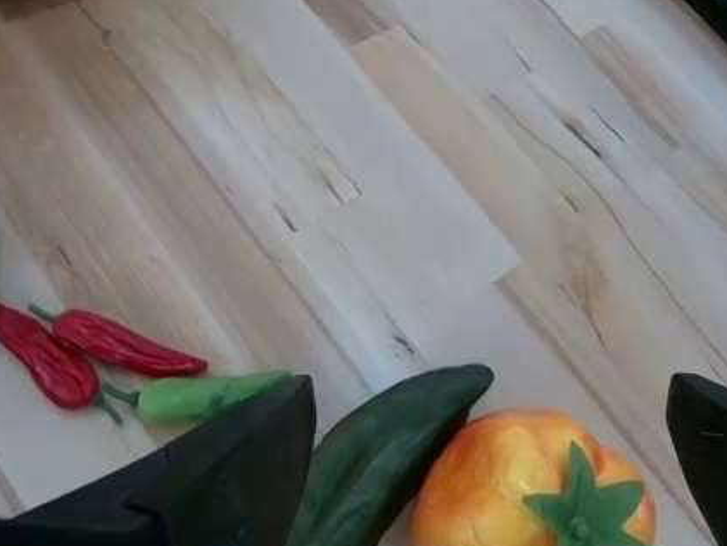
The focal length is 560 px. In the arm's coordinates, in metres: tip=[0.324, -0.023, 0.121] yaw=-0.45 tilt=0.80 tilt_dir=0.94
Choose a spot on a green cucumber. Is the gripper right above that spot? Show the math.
Green cucumber: at (373, 467)
Going straight down, the gripper lands at: (425, 470)
Error right in the image ≈ -0.017 m
Error up in the image ≈ 0.001 m
Image right, in the arm's axes = (cos(yaw), sin(yaw)) = (cos(-0.45), sin(-0.45)) = (0.900, -0.435)
Image up, in the arm's axes = (-sin(yaw), cos(yaw)) = (0.435, 0.900)
Move = error right × image right + error up × image up = -0.017 × (0.900, -0.435) + 0.001 × (0.435, 0.900) = (-0.015, 0.008) m
Goal = tip + move = (0.324, -0.023) + (-0.015, 0.008) = (0.309, -0.015) m
Length of the move = √((-0.015)² + 0.008²) = 0.017 m
Lined up (within 0.02 m)? 0.017 < 0.02, so yes
